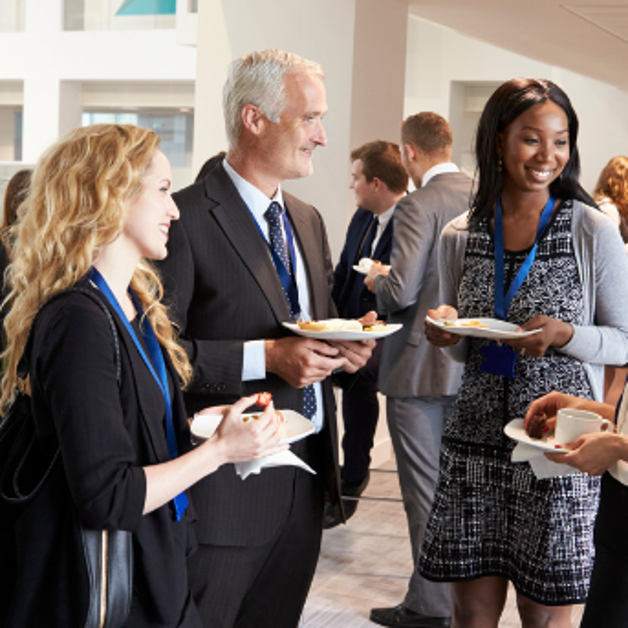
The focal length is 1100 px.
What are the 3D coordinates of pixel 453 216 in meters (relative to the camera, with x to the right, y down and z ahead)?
(0.48, -0.34, 3.82)

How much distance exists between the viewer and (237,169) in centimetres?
225

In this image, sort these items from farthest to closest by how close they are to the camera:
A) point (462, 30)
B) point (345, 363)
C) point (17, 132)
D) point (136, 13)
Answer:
point (17, 132) → point (136, 13) → point (462, 30) → point (345, 363)

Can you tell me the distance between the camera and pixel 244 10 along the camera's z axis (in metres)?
5.81

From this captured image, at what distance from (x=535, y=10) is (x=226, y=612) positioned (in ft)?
17.2

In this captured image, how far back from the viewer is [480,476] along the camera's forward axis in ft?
8.05

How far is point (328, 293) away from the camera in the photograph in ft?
8.20

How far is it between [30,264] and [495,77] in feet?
38.3

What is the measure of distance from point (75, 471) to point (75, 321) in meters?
0.21

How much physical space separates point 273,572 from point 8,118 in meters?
18.2

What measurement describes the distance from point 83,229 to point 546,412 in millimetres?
1028

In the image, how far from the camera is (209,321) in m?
2.18

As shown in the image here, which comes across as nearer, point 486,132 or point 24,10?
point 486,132

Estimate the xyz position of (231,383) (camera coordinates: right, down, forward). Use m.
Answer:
(-0.16, 0.13, 2.11)

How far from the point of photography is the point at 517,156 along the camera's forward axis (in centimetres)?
242

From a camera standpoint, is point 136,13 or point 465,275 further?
point 136,13

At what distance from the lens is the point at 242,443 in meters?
1.66

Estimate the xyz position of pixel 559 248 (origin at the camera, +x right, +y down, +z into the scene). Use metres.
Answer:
(0.54, -0.14, 2.43)

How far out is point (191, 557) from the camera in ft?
6.55

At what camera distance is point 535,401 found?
2.23 meters

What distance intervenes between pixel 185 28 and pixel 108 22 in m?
8.31

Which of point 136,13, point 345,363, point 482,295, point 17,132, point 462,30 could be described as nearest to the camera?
point 345,363
